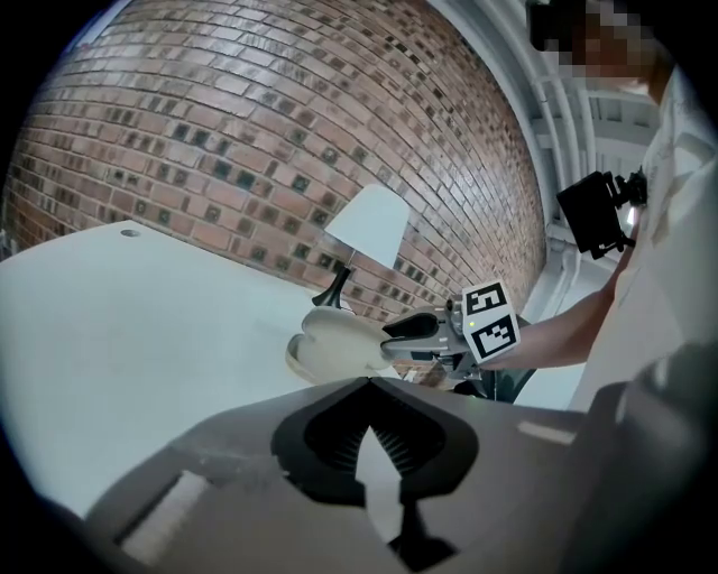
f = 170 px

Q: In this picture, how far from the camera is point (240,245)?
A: about 42.9 cm
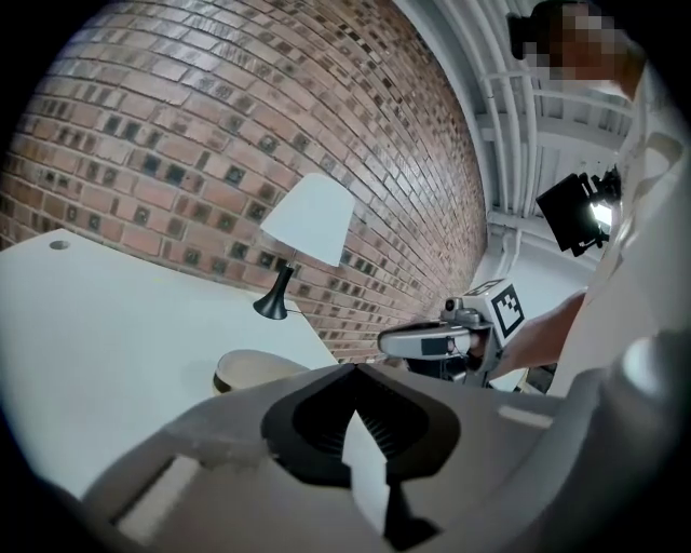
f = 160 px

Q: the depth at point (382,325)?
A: about 100.7 cm
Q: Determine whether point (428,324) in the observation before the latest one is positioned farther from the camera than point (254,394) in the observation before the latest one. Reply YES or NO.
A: YES
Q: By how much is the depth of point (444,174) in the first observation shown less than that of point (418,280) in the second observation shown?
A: 47.2 cm
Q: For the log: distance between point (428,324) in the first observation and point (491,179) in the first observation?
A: about 100.9 cm
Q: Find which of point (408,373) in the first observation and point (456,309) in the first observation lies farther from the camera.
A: point (408,373) in the first observation
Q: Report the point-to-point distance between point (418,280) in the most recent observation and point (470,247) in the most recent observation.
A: about 110.5 cm
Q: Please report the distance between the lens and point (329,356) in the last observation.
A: about 37.0 cm
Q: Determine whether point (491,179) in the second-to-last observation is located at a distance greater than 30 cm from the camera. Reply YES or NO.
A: YES
